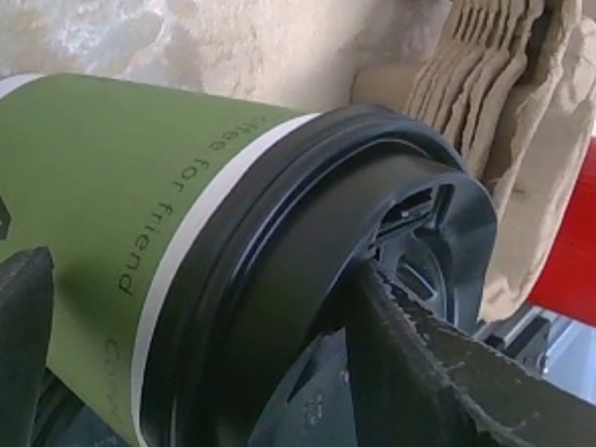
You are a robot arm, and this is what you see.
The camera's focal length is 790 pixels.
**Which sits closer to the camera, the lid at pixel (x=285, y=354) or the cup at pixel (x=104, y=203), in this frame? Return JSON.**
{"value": "lid"}

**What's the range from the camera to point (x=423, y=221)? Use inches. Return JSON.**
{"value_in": 5.9}

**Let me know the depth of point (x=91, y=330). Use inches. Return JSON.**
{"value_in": 5.5}

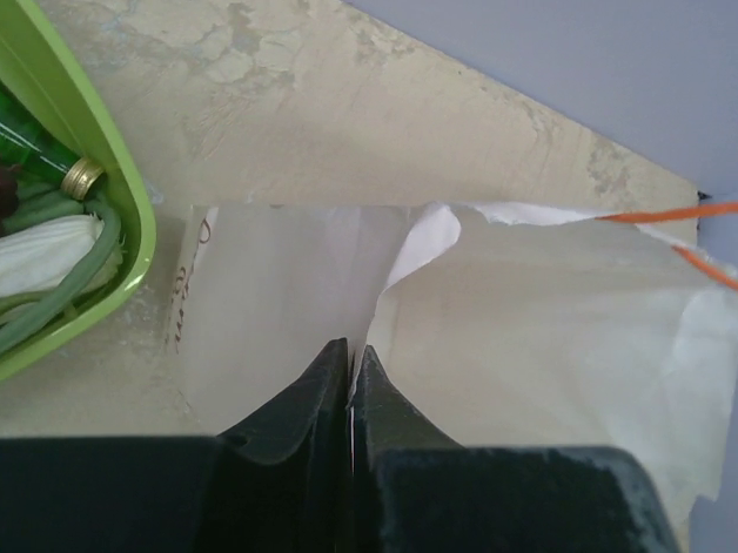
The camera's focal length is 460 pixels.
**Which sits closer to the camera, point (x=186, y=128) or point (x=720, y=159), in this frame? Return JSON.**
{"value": "point (x=186, y=128)"}

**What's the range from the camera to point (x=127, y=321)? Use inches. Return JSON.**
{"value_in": 13.8}

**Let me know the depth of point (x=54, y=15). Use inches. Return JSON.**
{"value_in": 13.7}

